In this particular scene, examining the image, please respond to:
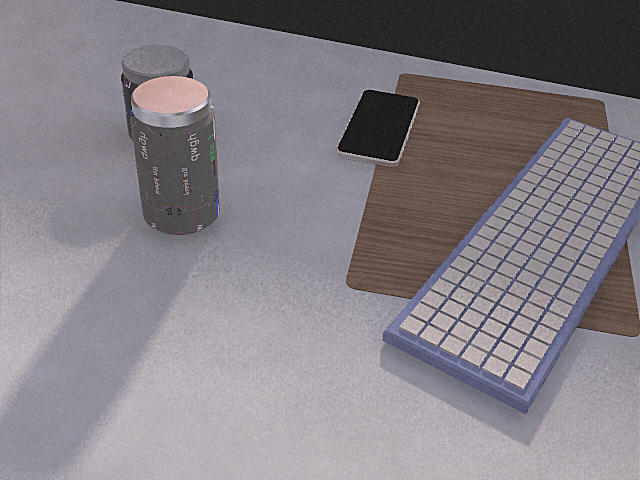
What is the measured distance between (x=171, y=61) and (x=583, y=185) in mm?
457

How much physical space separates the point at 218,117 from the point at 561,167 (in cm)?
39.8

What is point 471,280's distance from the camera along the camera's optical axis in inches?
27.12

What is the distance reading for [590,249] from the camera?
72.9 cm

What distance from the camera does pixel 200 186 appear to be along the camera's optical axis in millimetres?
714

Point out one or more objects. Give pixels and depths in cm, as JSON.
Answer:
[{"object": "keyboard", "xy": [527, 267], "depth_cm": 70.6}, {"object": "phone", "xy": [378, 128], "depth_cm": 89.4}]

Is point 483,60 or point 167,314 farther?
point 483,60

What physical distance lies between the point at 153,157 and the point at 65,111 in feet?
0.933

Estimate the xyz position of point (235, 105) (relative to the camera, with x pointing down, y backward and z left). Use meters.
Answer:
(-0.164, -0.938, 0.103)

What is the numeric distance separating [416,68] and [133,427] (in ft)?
2.125

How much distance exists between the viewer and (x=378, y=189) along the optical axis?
0.817m

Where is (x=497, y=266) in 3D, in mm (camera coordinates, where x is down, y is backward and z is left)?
(24, -709, -164)

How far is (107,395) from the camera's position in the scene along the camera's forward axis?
1.958 ft

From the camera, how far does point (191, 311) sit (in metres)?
0.670

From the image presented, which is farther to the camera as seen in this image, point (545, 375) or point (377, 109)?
point (377, 109)

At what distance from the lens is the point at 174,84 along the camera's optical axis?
0.697m

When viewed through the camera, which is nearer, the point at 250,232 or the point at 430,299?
the point at 430,299

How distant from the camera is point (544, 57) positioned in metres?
1.313
